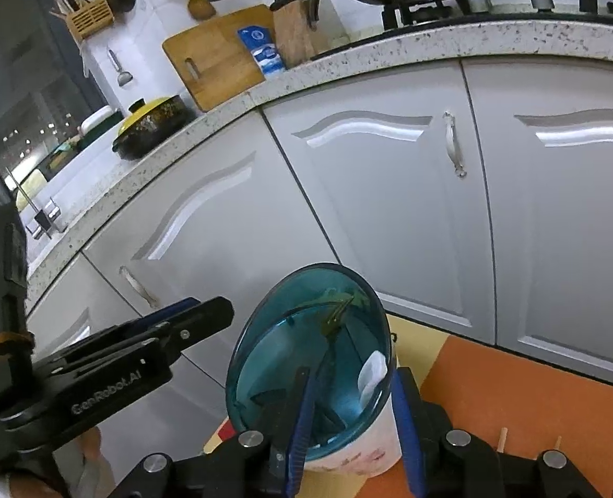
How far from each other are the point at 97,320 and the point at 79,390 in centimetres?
53.2

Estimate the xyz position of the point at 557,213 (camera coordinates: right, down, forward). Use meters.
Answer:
(0.365, -0.068, 0.369)

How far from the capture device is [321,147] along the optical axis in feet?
2.113

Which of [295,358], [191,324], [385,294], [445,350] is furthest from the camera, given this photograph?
[385,294]

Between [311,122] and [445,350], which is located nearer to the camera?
[445,350]

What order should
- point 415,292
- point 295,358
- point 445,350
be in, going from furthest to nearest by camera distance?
point 415,292 → point 445,350 → point 295,358

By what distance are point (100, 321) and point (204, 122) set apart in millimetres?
422

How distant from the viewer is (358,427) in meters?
0.147

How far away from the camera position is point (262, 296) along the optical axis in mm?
767

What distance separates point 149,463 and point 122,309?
576 mm

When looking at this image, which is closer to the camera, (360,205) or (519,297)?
(519,297)

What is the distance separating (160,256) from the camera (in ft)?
1.922

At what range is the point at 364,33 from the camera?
36.35 inches

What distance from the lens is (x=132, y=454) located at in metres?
0.556

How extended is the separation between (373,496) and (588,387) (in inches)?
8.19

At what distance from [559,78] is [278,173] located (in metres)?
0.604

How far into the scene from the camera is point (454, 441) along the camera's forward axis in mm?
66

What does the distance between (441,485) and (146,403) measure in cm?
70.7

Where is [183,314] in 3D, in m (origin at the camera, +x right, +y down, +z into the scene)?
(-0.068, 0.033, 0.164)

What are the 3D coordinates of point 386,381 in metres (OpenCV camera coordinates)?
(0.041, 0.068, 0.153)

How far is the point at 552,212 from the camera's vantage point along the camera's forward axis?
0.376 metres

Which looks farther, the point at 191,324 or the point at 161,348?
the point at 191,324

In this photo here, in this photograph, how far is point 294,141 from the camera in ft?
2.254
